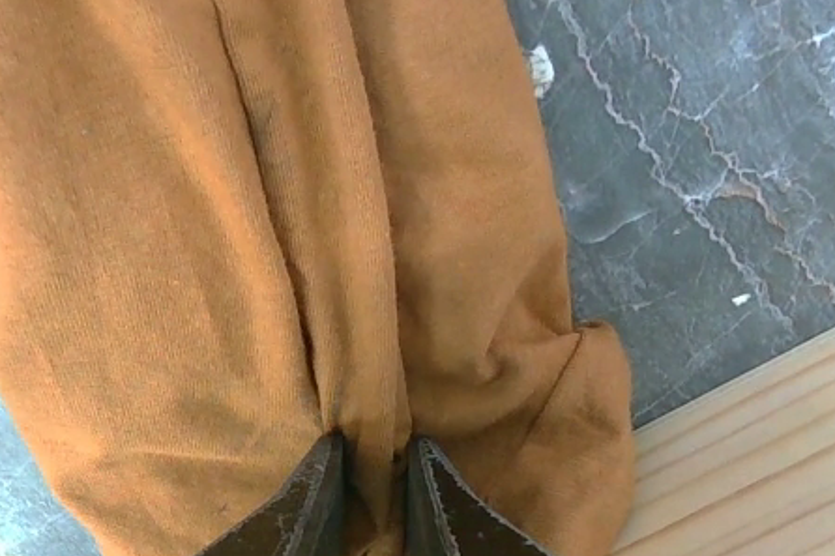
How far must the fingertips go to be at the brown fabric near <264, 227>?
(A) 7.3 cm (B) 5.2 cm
(B)
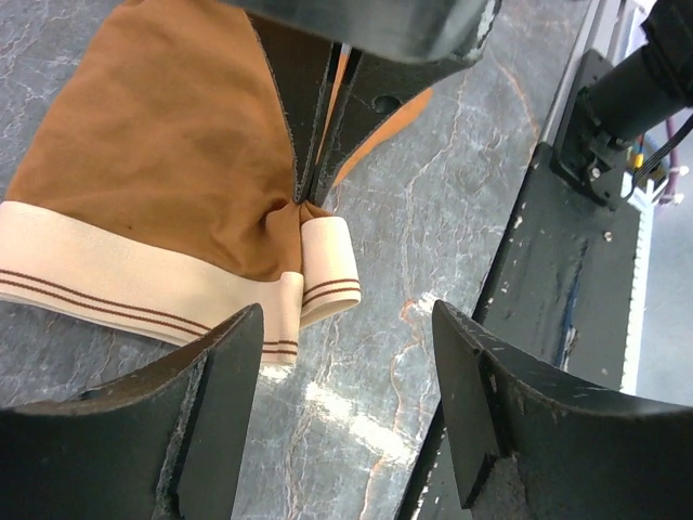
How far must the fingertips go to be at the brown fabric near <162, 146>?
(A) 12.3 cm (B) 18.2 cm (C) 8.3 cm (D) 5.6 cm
(A)
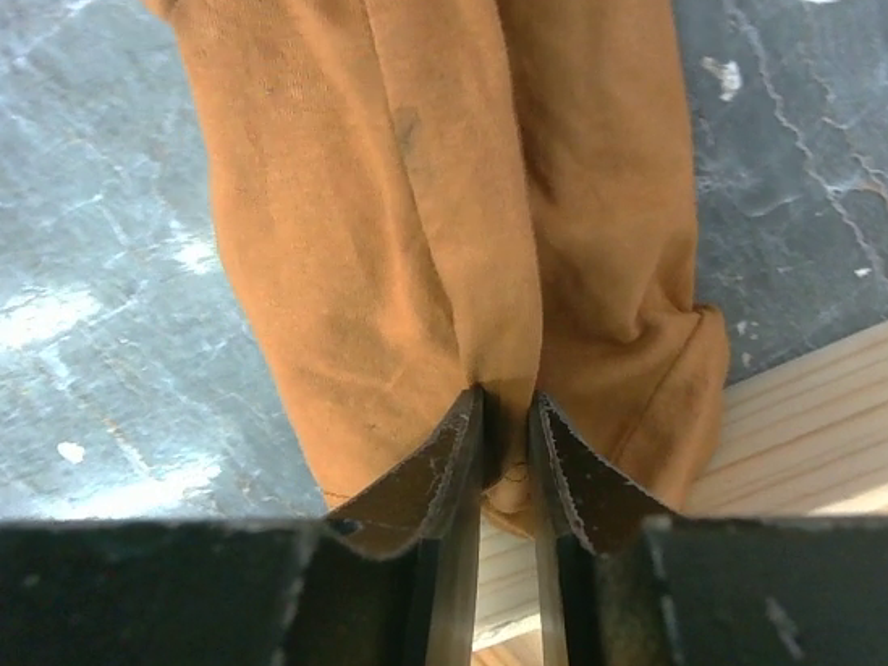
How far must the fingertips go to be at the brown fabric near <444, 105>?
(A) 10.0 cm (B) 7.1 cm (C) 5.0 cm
(B)
